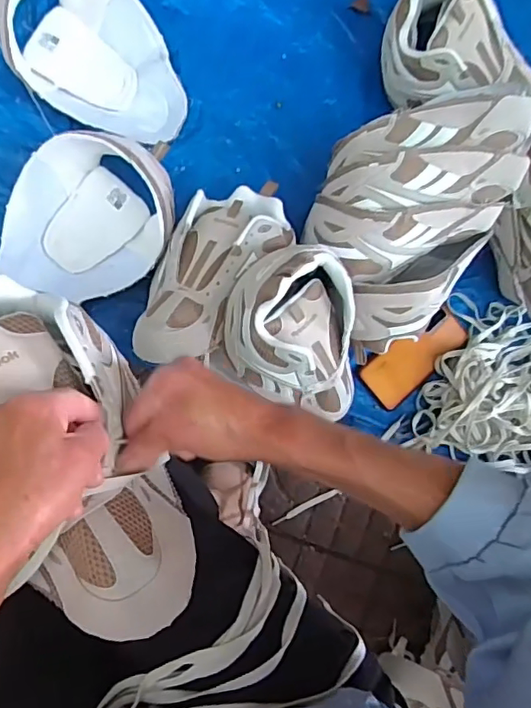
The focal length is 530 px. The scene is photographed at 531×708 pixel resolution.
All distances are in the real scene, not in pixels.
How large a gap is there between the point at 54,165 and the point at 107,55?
189 mm

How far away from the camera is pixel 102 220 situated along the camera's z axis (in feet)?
2.27

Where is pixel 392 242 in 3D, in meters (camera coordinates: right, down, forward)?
(0.141, -0.122, 0.634)

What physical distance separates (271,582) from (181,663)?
8.1 centimetres

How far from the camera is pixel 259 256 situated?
2.033 ft

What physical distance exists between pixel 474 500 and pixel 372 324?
1.189ft

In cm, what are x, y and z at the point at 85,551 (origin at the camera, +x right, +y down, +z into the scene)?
(-10.7, 11.7, 29.9)

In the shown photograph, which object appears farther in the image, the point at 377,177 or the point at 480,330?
the point at 480,330

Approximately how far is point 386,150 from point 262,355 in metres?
0.27

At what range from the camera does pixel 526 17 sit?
2.933 feet

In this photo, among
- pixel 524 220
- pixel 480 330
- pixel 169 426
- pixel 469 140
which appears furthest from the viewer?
pixel 480 330

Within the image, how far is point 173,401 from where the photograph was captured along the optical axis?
0.31 meters

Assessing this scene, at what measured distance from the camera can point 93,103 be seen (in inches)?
28.29

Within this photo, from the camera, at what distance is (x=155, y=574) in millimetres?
302

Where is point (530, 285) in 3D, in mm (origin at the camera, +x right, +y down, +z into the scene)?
(339, -83, 732)

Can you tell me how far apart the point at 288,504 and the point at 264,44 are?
637 mm

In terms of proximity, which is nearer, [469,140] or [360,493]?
[360,493]

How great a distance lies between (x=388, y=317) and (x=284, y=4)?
484 millimetres

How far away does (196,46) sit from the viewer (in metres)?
0.77

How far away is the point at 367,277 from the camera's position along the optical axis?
2.181 ft

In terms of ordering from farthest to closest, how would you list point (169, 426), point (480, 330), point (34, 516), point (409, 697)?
point (480, 330) > point (409, 697) > point (169, 426) > point (34, 516)

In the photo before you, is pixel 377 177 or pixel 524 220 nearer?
pixel 377 177

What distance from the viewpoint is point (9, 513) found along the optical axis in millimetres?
222
